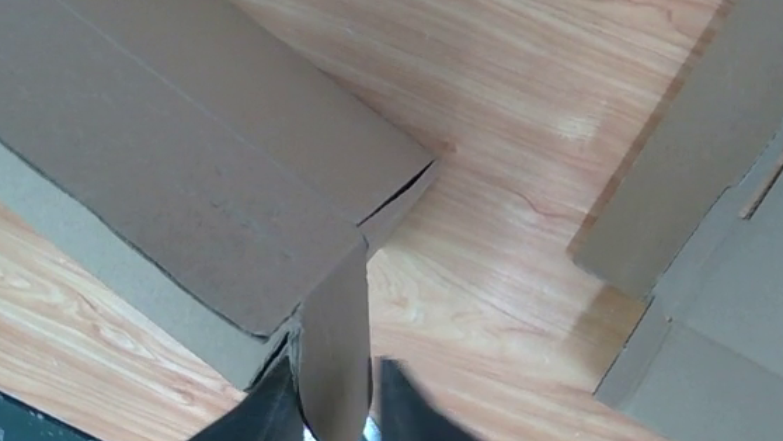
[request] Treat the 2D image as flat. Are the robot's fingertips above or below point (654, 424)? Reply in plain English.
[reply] In the 2D image, the robot's fingertips are above point (654, 424).
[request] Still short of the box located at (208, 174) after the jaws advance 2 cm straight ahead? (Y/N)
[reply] Y
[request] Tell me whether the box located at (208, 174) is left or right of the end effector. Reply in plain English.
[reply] To line up with the box located at (208, 174), the gripper must shift left.
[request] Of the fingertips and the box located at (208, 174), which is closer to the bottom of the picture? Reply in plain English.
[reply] The fingertips are nearer the bottom of the picture than the box located at (208, 174).
